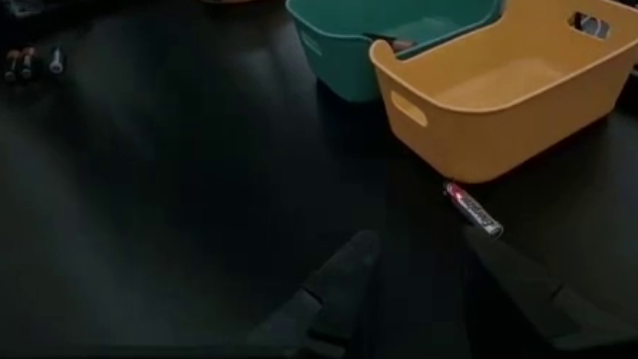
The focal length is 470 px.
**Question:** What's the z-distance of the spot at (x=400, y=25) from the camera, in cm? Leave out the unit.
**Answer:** 41.3

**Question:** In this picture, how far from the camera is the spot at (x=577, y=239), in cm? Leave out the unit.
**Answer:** 22.3

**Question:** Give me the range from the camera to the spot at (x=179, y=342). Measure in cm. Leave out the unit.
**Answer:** 22.2

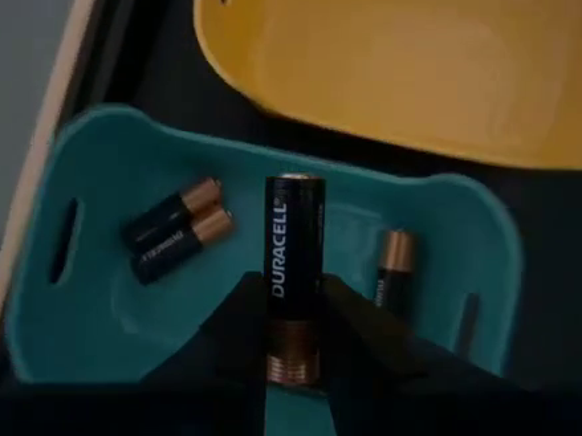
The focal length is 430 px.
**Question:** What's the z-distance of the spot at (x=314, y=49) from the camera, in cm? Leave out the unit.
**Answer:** 19.4

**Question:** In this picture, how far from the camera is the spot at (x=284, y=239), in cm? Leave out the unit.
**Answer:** 9.6

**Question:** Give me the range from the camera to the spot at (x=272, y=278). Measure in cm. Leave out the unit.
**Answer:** 9.7

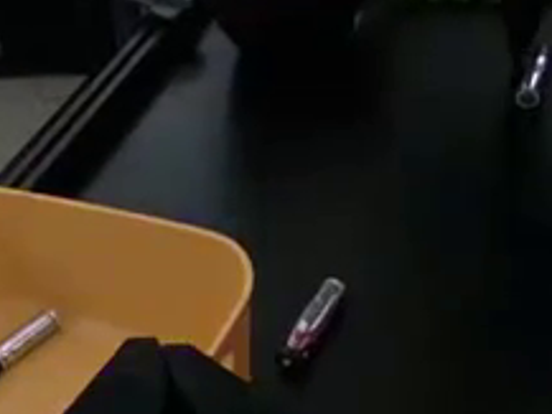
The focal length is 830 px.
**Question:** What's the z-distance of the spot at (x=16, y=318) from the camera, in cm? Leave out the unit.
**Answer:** 34.2

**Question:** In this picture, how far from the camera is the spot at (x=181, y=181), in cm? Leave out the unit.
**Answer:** 41.8

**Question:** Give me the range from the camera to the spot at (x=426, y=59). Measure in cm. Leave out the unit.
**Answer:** 47.7

